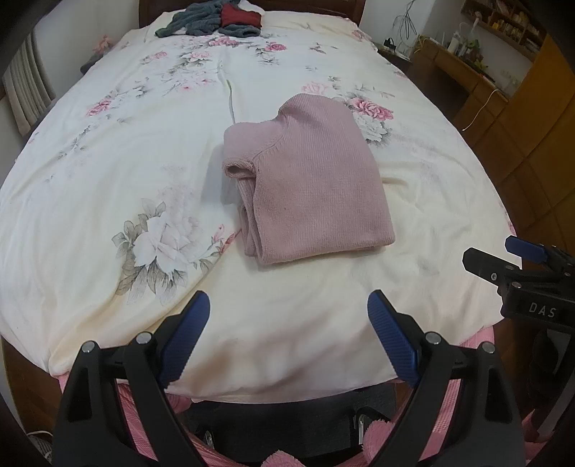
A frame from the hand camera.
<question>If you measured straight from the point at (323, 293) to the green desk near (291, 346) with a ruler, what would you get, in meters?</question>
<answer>not in the image</answer>
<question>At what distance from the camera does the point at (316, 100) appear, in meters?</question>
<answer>0.326 m</answer>
